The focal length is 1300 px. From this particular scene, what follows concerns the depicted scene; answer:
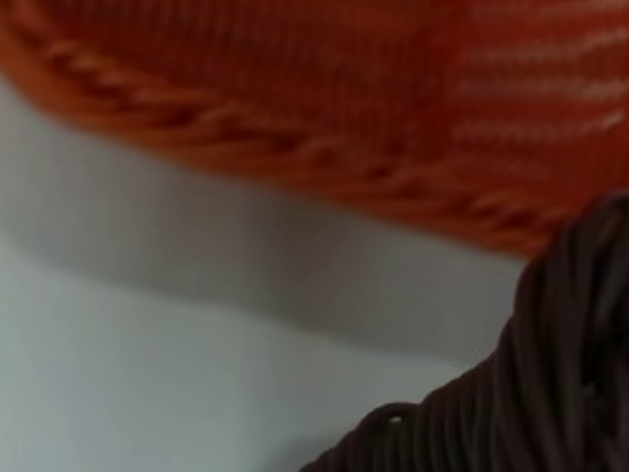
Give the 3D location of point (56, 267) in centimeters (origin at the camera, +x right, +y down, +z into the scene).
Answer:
(-6.7, 0.8, 33.5)

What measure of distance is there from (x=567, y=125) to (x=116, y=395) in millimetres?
142

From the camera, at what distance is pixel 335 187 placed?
0.28 m

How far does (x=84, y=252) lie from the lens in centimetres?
34.0

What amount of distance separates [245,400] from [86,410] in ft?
0.15

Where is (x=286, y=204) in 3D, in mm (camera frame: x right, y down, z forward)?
(-8, -9, 374)

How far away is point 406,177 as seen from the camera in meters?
0.29

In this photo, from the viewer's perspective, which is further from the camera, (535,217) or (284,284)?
(284,284)

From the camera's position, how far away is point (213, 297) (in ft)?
1.17

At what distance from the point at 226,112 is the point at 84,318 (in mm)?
97

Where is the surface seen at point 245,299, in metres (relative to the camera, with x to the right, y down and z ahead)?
(-0.019, 0.018, 0.363)

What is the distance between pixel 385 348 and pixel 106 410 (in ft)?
0.30

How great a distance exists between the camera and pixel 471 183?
30.2cm

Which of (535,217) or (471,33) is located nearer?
(535,217)

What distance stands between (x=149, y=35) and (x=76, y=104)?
0.350 feet

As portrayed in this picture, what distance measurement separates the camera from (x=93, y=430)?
0.33 m

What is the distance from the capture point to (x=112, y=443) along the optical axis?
13.25 inches

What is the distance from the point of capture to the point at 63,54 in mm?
244

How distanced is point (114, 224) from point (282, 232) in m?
0.05

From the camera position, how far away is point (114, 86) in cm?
24.9
